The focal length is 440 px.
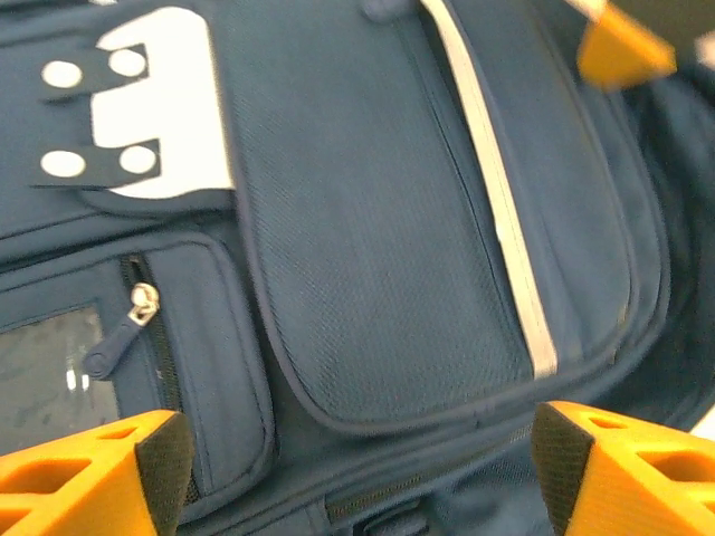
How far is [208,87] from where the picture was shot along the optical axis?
220mm

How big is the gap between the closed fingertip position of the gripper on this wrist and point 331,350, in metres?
0.079

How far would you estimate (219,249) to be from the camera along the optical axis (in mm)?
200

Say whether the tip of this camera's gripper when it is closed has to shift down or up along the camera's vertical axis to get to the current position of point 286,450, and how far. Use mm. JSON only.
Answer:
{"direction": "down", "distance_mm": 43}

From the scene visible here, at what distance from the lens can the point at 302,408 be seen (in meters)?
0.184

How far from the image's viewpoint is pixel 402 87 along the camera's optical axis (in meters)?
0.210

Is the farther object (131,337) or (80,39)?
(80,39)

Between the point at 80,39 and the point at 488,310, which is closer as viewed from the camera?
the point at 488,310

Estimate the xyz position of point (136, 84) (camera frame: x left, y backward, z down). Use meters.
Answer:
(0.113, -0.226, -0.095)

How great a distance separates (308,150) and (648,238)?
6.22 inches

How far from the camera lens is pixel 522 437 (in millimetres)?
174

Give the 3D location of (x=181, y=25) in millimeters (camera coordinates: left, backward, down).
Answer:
(93, -233, -130)

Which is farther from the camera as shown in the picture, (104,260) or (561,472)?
(104,260)

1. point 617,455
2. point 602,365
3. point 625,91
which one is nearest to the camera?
point 617,455

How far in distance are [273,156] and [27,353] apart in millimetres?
142

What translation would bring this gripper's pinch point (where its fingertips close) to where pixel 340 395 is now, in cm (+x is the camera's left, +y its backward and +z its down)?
(0.6, -7.6, 1.7)

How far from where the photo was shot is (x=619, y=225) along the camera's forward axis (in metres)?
0.184

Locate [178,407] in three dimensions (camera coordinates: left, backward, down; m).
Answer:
(0.074, -0.183, 0.060)

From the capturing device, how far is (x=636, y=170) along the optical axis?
0.658ft

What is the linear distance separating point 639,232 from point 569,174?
42mm

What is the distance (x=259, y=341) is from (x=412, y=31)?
17.0cm

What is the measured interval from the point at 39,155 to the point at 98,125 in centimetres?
3.1

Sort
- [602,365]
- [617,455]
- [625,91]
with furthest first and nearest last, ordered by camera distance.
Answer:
[625,91] → [602,365] → [617,455]

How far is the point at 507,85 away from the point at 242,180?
0.431 ft

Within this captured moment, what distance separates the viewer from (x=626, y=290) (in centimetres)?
17.7

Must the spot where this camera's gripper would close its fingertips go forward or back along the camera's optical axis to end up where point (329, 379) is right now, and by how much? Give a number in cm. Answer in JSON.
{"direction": "forward", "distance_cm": 7.7}

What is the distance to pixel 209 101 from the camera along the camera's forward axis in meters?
0.218
